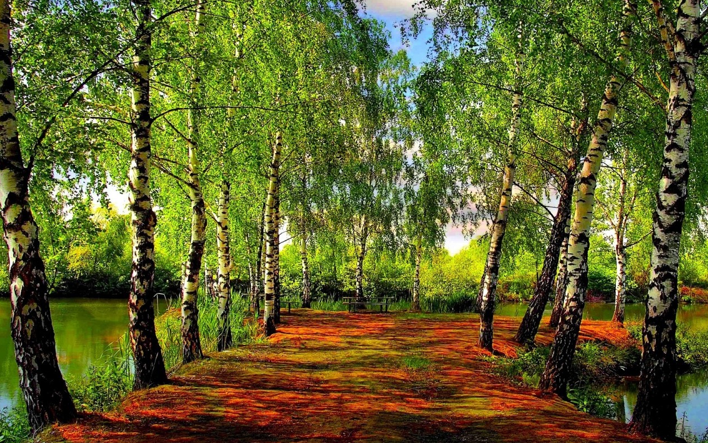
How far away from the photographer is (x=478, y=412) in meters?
7.36

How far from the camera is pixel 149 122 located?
27.3ft

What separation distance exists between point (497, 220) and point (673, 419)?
22.7 feet

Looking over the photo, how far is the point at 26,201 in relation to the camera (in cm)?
652

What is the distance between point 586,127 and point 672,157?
6.12 metres

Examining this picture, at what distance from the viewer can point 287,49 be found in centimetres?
1232

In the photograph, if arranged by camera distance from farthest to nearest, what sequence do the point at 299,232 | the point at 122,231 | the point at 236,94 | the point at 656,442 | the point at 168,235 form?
the point at 122,231
the point at 299,232
the point at 168,235
the point at 236,94
the point at 656,442

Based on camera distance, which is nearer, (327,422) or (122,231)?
(327,422)

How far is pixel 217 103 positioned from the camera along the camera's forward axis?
9.95 metres

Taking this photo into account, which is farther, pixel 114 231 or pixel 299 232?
pixel 114 231

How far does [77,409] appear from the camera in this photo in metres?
8.04

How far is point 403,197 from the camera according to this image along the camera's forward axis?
25.8 metres

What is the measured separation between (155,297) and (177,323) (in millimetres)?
6780

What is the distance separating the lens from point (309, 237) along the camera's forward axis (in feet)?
75.9

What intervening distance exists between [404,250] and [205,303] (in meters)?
11.1

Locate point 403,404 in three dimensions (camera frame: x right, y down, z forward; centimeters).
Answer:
(79, 277, 777)

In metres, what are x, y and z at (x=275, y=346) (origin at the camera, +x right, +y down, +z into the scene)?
(-1.99, 3.22, 13.56)

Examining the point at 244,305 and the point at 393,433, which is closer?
the point at 393,433

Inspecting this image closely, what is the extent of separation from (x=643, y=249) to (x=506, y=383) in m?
19.4

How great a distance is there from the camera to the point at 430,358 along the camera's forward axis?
11804mm

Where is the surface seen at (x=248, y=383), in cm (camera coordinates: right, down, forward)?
(-182, 283, 924)

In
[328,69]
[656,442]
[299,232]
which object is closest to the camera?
[656,442]

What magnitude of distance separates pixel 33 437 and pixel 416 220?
65.9ft
